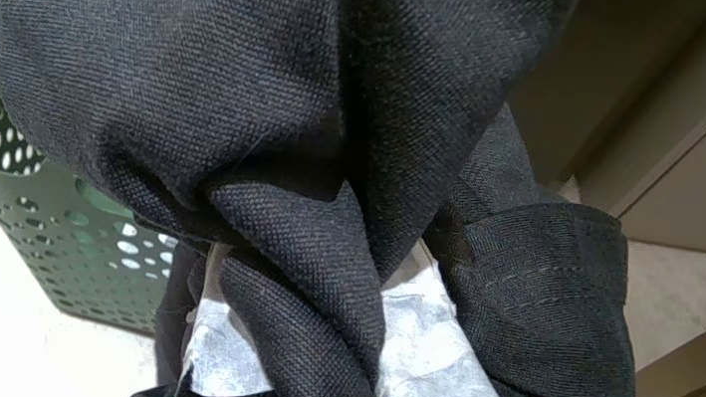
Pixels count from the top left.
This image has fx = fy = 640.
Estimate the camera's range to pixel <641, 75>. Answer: Its depth is about 28.8 inches.
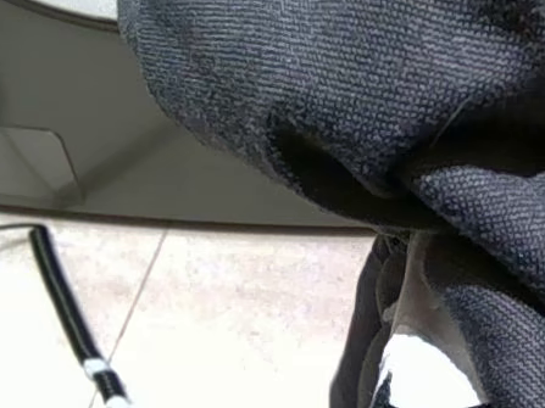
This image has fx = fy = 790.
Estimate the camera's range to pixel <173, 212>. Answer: Its depth is about 38.4 inches.
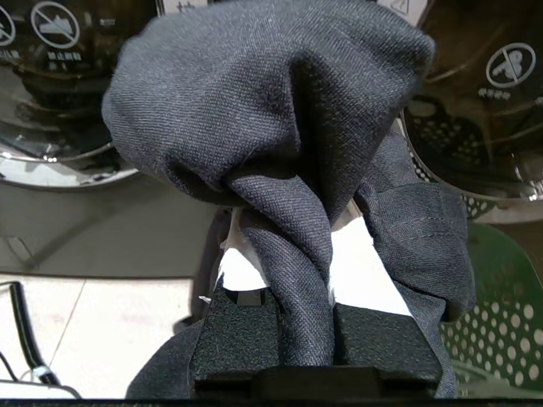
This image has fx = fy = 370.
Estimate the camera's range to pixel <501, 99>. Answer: Its depth is about 18.7 inches.
